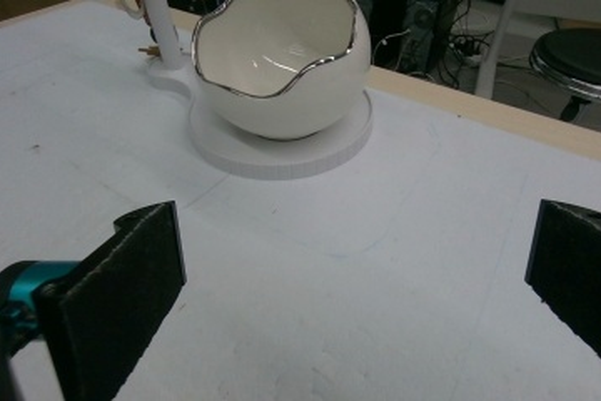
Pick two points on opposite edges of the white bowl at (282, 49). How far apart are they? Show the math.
Physical span ≈ 12.4 cm
Edge pixels: (197, 70), (368, 70)
Apparent span = 368 − 197 = 171 px
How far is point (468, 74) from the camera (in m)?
1.651
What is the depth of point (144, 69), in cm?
40.6
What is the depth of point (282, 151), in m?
0.284
